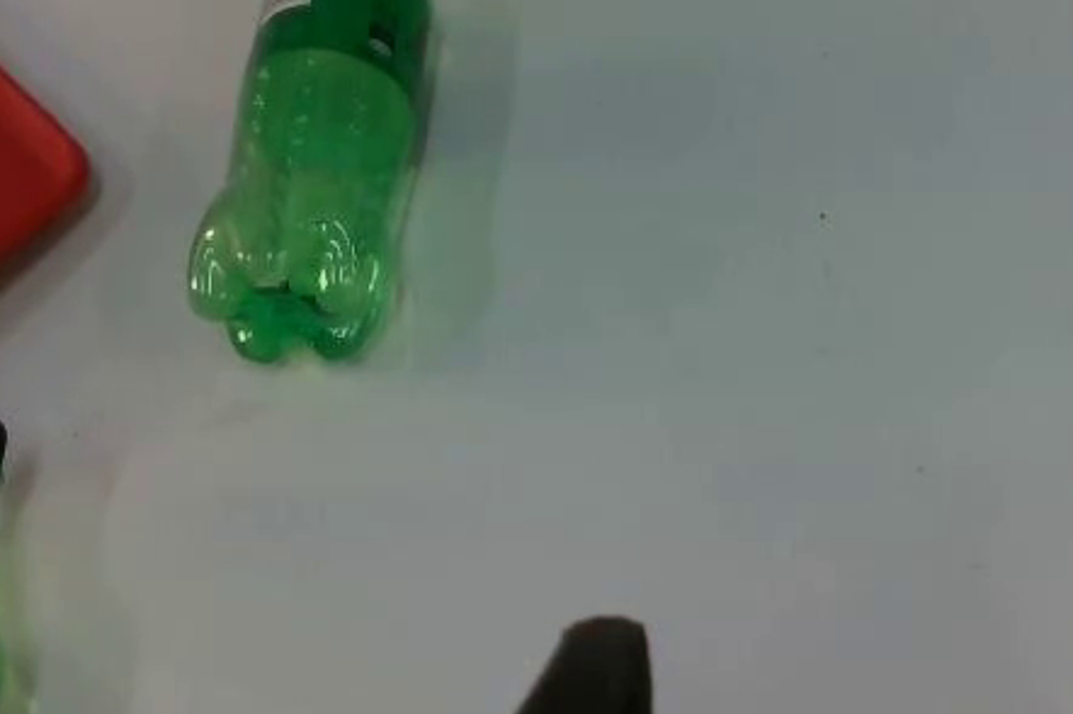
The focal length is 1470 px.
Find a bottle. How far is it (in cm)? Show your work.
Pixel: (294, 258)
Edge pixels: (244, 86), (417, 136)
Apparent span = sqrt((417 - 244)**2 + (136 - 86)**2) = 180 px
Actual span ~ 5.9 cm
Distance from the camera = focal length * actual span / apparent span = 1470 * 5.9 / 180 = 48.2 cm
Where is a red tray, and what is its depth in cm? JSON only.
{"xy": [15, 171], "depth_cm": 55.0}
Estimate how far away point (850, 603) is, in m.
0.431
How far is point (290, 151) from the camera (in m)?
0.489
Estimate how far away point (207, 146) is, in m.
0.563
